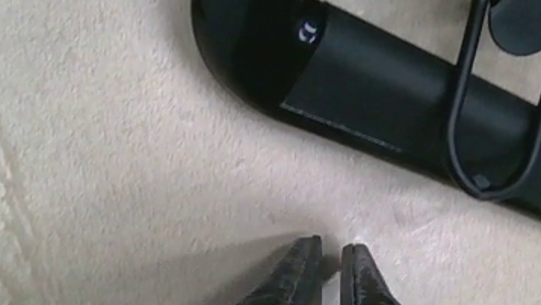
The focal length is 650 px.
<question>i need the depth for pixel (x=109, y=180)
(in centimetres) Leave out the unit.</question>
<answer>13.9</answer>
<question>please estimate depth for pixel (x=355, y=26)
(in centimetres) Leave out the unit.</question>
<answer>13.0</answer>
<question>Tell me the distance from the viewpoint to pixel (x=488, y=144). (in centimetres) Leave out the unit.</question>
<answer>14.1</answer>
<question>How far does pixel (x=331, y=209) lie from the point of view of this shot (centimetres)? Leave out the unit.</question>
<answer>15.4</answer>
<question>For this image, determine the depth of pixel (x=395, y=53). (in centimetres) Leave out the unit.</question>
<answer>13.2</answer>
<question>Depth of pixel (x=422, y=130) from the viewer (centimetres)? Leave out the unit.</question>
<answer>13.8</answer>
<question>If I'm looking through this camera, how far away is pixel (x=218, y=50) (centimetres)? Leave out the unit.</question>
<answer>12.6</answer>
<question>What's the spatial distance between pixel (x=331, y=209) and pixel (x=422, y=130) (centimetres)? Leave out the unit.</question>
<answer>3.0</answer>
